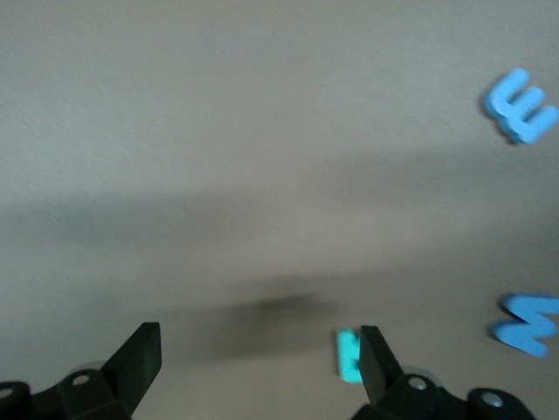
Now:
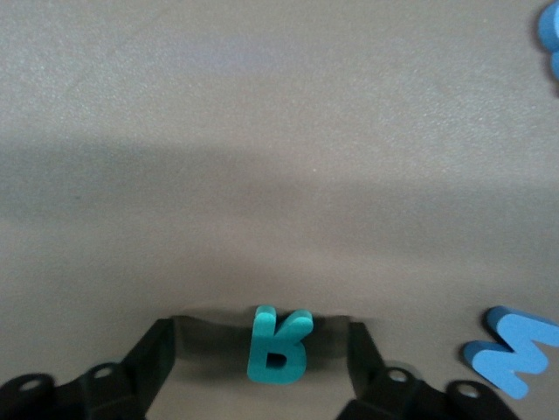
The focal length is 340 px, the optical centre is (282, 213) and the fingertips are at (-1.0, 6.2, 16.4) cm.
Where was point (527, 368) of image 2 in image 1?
[541, 334]
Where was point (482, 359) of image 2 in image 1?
[505, 332]
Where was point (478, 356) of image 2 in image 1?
[502, 331]
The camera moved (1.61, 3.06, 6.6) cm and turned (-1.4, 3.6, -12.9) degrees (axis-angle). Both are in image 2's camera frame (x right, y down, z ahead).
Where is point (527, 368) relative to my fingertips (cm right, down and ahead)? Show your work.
Same point in image 1: (541, 334)
Lens distortion: small
Corrected for the turn = (541, 334) rotated by (1.4, -3.6, 12.9) degrees = (476, 370)
Parallax in x = 476 − 527 = -51 px
Pixels from centre = 476 − 282 = 194 px
Depth = (focal length × move right − pixels from centre × move ahead) / parallax = (340 × 1.61 − 194 × 6.6) / (-51) = (547.4 − 1280.4) / (-51) = -733 / (-51) = 14.4 cm
Right of the camera = (x − centre x) × depth / focal length = (527 − 282) × 14.4 / 340 = 10.4 cm
Down from the camera = (y − centre y) × depth / focal length = (368 − 213) × 14.4 / 340 = 6.6 cm
Offset = (right, down, depth) − fingertips = (10.4, 6.6, 14.4) − (-1.0, 6.2, 16.4) = (11.4, 0.4, -2.0) cm
Is that point where the fingertips would close? no
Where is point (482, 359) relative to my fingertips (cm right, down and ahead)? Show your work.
Same point in image 1: (505, 332)
Lens distortion: small
Corrected for the turn = (505, 332) rotated by (1.4, -3.6, 12.9) degrees = (445, 361)
Parallax in x = 445 − 482 = -37 px
Pixels from centre = 445 − 282 = 163 px
Depth = (focal length × move right − pixels from centre × move ahead) / parallax = (340 × 1.61 − 163 × 6.6) / (-37) = (547.4 − 1075.8) / (-37) = -528.4 / (-37) = 14.3 cm
Right of the camera = (x − centre x) × depth / focal length = (482 − 282) × 14.3 / 340 = 8.4 cm
Down from the camera = (y − centre y) × depth / focal length = (359 − 213) × 14.3 / 340 = 6.1 cm
Offset = (right, down, depth) − fingertips = (8.4, 6.1, 14.3) − (-1.0, 6.2, 16.4) = (9.4, -0.1, -2.1) cm
Is that point where the fingertips would close? no
